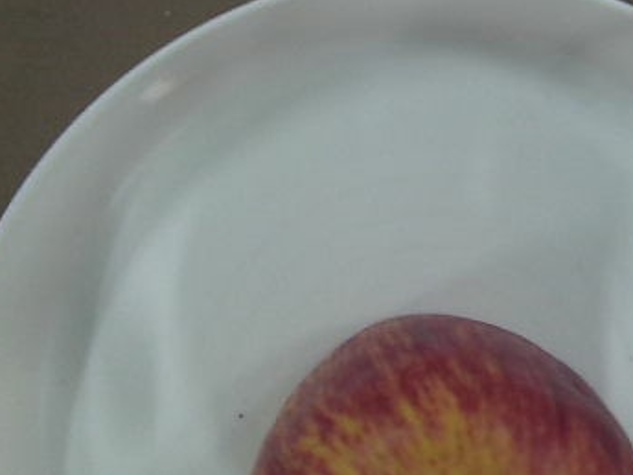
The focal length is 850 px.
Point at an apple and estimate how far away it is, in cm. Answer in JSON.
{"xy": [440, 437], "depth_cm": 12.1}
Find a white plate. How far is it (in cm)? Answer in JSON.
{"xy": [497, 146], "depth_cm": 17.3}
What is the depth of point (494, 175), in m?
0.173
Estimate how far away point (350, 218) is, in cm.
17.2
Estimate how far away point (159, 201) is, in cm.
16.9
